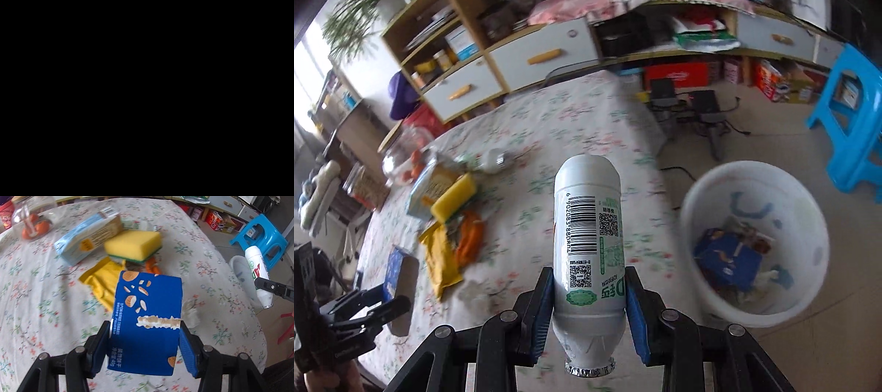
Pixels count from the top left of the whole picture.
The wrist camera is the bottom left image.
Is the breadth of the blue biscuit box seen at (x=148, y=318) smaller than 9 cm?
yes

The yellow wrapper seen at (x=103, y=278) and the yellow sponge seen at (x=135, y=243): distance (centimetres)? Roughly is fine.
7 cm

